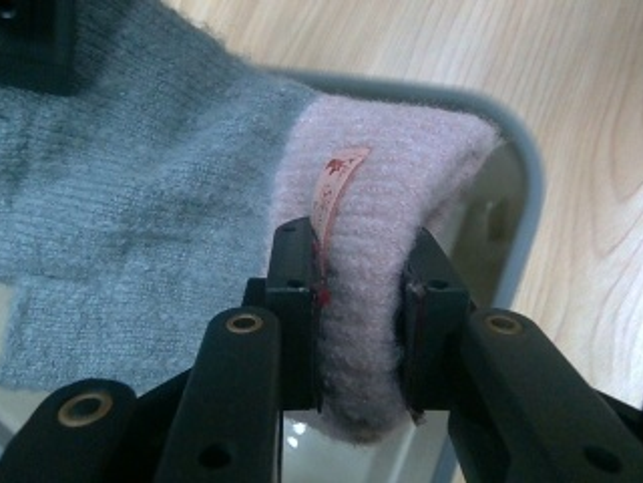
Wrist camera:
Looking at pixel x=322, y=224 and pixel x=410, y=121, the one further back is pixel x=410, y=121.
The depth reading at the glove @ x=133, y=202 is 13.1 cm.
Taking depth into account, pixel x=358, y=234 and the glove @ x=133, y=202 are 7.6 cm apart.
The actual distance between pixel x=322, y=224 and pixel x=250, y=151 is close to 5.7 cm.
